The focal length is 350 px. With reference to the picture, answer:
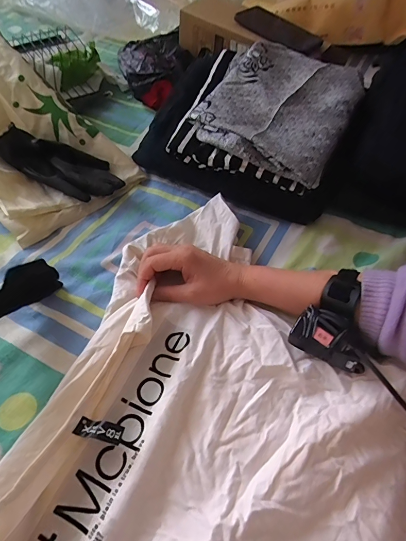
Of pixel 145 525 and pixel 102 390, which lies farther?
pixel 102 390

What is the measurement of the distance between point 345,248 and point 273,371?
0.218 meters

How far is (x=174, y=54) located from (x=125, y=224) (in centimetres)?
40.4

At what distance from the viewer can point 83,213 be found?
1.643ft

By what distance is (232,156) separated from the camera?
468 millimetres

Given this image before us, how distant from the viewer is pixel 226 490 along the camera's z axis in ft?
1.004

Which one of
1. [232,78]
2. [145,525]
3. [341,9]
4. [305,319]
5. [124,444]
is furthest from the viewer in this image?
[341,9]

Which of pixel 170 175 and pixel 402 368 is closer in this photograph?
pixel 402 368

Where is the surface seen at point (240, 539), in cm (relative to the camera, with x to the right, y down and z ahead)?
(3.0, 21.4, 28.0)

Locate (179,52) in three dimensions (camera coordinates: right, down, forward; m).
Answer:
(-0.046, -0.421, 0.679)

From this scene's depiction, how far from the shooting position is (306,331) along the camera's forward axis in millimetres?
359

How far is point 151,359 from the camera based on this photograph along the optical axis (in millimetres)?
380

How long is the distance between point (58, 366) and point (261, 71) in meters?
0.490

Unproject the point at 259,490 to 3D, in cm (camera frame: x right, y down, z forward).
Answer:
(4.8, 18.8, 30.0)

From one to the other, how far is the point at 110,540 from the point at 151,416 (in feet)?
0.322

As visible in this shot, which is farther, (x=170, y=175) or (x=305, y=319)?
(x=170, y=175)

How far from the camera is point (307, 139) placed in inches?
18.44

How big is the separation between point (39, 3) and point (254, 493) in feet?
3.644

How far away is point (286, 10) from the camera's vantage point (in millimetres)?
733

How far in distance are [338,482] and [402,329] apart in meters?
0.149

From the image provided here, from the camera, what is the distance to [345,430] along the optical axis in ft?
1.062

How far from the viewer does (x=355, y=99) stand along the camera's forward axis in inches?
19.52

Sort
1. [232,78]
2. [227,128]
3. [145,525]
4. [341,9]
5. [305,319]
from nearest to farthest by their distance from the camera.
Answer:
[145,525]
[305,319]
[227,128]
[232,78]
[341,9]
